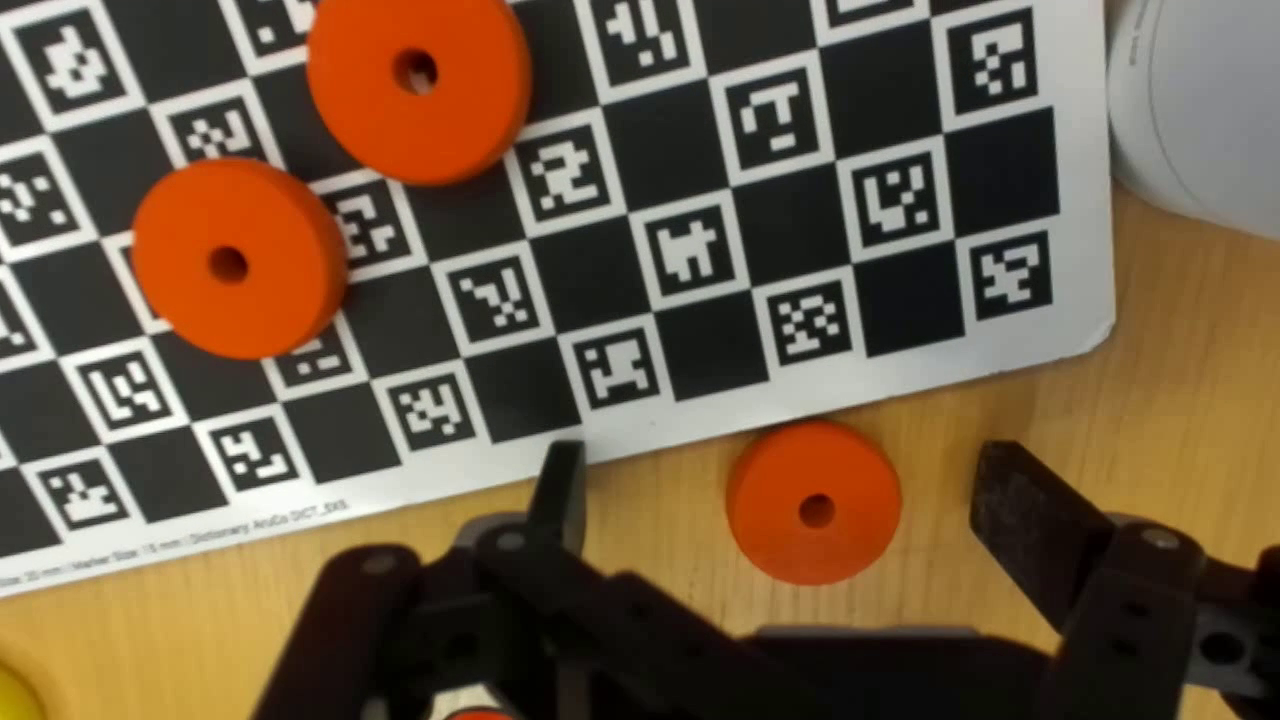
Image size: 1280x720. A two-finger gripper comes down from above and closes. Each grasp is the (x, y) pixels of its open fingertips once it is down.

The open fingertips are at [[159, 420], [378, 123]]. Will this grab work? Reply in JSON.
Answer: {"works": false, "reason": "blocked"}

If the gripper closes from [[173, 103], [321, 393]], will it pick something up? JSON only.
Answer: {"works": true}

